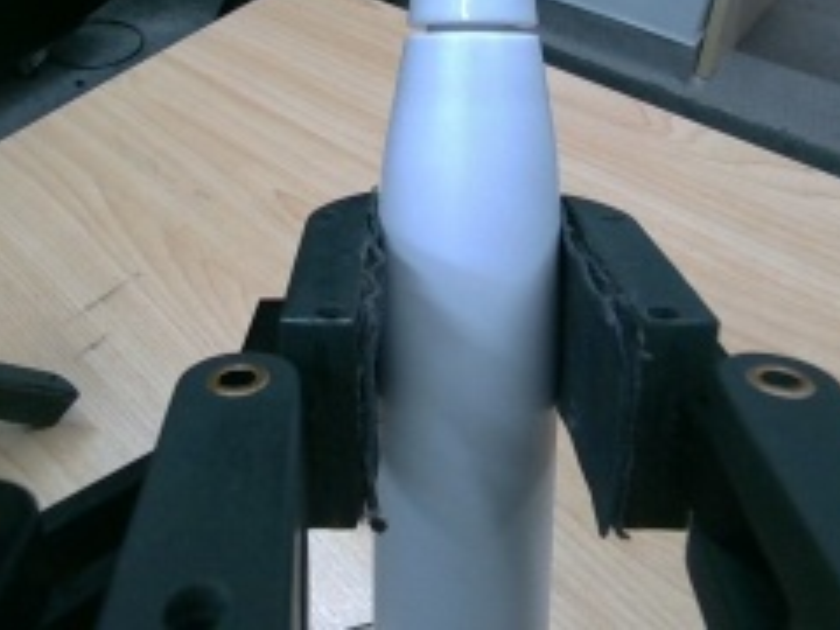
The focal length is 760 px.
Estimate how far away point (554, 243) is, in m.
0.09
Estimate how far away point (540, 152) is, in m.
0.09
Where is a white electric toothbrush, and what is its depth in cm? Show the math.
Location: (470, 197)
Endpoints: (383, 209), (558, 211)
Apparent size = √((558 − 383)² + (211 − 209)²) = 175 px
Physical size ≈ 2.1 cm
Depth = focal length × physical size / apparent size = 760 × 2.1 / 175 = 9.1 cm
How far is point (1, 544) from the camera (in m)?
0.06
